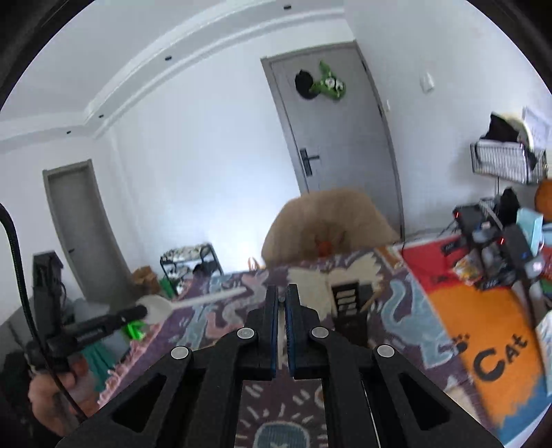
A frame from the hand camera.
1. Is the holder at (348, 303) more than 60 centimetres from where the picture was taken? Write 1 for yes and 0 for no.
0
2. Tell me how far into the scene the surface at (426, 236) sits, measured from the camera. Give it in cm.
Around 123.6 centimetres.
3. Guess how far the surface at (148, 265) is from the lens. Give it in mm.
Around 2449 millimetres.
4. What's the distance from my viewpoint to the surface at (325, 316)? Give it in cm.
Around 40.9 centimetres.
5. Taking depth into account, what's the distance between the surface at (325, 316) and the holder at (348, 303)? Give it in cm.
Around 14.9 centimetres.
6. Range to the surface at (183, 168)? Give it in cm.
Around 186.4 centimetres.
